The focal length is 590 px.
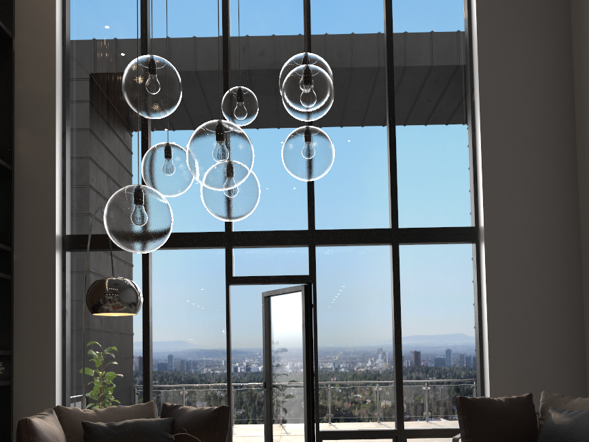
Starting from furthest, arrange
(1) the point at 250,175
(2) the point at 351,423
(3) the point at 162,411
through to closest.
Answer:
1. (2) the point at 351,423
2. (3) the point at 162,411
3. (1) the point at 250,175

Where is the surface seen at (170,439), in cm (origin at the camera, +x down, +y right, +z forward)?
(85, -49, 224)

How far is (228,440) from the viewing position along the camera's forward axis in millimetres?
5708

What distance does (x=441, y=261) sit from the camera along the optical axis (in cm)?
622

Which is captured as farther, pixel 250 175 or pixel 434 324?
pixel 434 324

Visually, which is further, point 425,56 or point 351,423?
point 425,56

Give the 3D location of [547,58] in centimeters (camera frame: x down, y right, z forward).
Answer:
(-161, 256, 640)

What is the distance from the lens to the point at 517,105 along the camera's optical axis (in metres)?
6.29

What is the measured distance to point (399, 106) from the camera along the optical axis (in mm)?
6584

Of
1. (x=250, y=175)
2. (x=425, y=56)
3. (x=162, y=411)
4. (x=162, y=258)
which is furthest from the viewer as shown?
(x=425, y=56)

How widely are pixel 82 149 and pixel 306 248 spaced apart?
8.47 feet

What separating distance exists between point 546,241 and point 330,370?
2512 mm

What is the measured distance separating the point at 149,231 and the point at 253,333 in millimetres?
21675

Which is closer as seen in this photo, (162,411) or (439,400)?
(162,411)

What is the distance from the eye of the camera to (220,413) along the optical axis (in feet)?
13.3

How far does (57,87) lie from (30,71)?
30 centimetres

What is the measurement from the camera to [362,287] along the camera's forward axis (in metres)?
6.16

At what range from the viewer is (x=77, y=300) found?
613 centimetres

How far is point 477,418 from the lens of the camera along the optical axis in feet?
14.6

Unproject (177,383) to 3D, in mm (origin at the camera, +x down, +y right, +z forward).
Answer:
(1661, -1206, 5940)

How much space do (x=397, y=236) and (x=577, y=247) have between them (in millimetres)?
1773

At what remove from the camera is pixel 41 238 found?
236 inches

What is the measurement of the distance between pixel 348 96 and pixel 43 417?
174 inches
